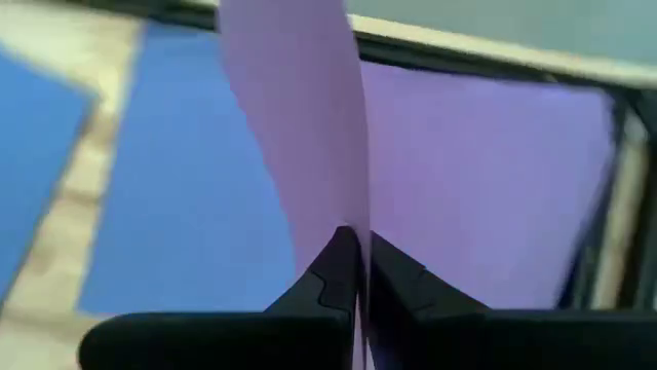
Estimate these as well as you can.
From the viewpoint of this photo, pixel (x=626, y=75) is 323 mm away.
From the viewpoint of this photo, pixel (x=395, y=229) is 325 mm away.
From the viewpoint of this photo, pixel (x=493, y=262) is 321 mm away.
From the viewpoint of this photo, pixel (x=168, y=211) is 330 mm away.
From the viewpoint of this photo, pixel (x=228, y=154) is 330 mm away.
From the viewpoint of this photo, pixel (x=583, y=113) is 323 mm away.
